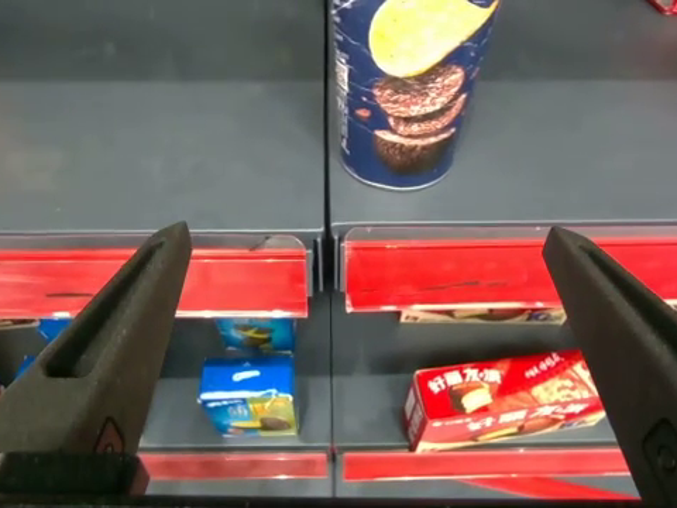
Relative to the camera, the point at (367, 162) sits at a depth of 260 millimetres.
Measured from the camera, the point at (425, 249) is 248 millimetres away.
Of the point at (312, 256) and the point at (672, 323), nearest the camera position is the point at (672, 323).
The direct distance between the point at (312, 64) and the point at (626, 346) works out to 310 millimetres.
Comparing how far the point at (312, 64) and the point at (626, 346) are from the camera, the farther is the point at (312, 64).
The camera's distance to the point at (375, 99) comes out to 230 millimetres.
